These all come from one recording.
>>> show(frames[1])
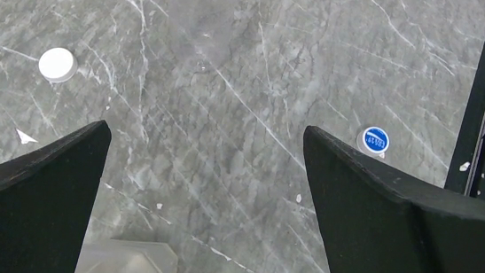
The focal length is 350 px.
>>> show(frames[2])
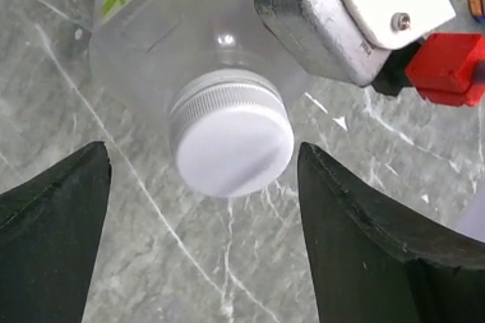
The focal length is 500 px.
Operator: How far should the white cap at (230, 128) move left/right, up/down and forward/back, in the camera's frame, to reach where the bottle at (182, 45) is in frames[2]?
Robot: Left 16 mm / up 27 mm / forward 26 mm
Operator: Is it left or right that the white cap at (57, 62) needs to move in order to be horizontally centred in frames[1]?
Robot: Right
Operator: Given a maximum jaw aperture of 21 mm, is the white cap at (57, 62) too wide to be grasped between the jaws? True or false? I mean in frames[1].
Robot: True
